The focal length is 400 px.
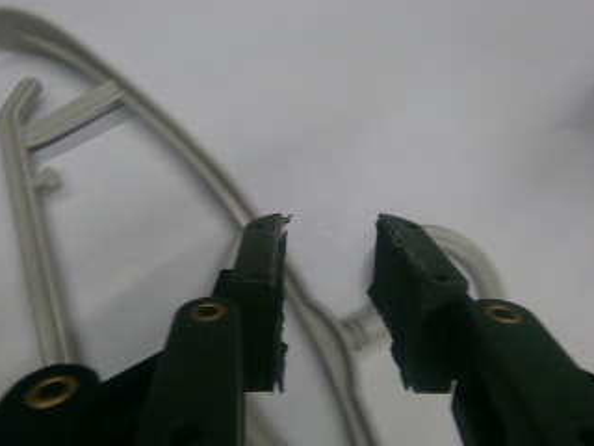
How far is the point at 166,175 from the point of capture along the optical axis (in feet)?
0.647

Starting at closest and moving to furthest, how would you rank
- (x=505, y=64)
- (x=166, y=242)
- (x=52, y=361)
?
(x=52, y=361)
(x=166, y=242)
(x=505, y=64)

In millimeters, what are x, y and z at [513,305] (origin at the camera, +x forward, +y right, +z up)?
(74, 40, -15)

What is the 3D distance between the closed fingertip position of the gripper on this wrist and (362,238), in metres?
0.086

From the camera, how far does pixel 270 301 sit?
3.10 inches

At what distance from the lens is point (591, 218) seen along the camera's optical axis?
0.224 m

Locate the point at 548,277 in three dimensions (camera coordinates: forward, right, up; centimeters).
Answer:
(20.2, 12.6, -2.8)

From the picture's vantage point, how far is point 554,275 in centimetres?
20.3

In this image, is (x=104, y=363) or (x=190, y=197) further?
(x=190, y=197)

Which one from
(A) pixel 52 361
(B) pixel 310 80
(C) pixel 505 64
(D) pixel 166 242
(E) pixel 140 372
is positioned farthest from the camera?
(C) pixel 505 64

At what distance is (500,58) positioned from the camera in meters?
0.279

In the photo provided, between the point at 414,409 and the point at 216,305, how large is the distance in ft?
0.409

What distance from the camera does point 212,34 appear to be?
0.819 ft

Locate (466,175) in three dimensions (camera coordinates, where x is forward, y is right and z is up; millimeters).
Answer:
(225, 95, 26)

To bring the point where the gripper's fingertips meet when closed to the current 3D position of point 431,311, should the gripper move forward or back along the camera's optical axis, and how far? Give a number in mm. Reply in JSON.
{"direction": "back", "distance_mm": 37}

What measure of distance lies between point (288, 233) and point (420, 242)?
0.345ft

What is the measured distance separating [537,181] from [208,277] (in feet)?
0.628

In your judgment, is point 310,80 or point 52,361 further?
point 310,80

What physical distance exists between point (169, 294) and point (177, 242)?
2.4 centimetres

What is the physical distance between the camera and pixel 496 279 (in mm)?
196

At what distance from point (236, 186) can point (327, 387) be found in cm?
9.8

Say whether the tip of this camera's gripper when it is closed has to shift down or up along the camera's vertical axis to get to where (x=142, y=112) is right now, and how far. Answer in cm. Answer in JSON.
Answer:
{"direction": "up", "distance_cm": 6.3}

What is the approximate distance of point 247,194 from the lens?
0.199m

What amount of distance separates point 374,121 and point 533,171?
97 millimetres

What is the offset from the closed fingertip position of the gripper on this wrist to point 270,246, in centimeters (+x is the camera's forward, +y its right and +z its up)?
(-2.1, -1.5, 0.2)

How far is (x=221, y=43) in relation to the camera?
0.246 meters

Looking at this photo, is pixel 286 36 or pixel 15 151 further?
pixel 286 36
